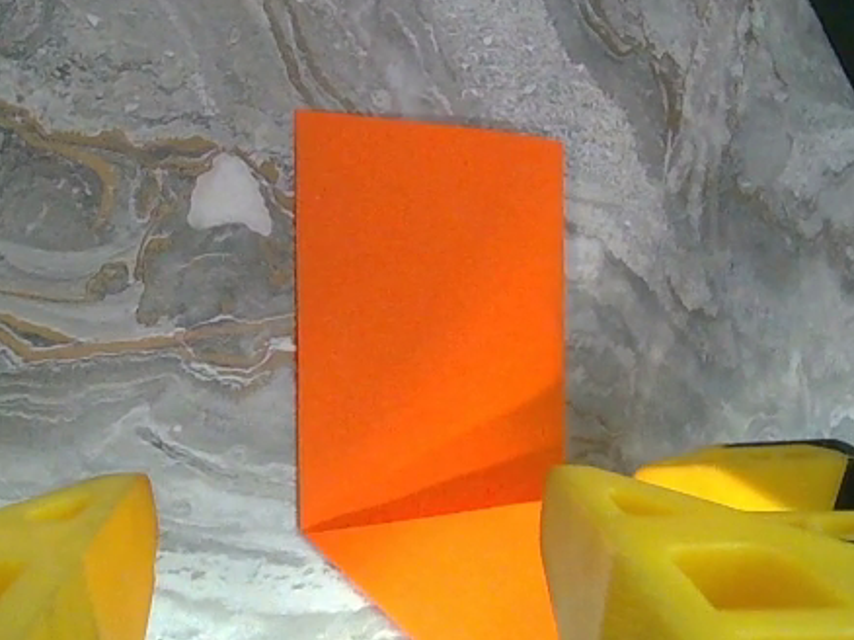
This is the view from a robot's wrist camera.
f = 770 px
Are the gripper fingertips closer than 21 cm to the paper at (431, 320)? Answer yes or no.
yes
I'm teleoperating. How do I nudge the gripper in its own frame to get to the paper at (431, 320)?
2.4 cm to the right; 4.3 cm down; 11.0 cm forward
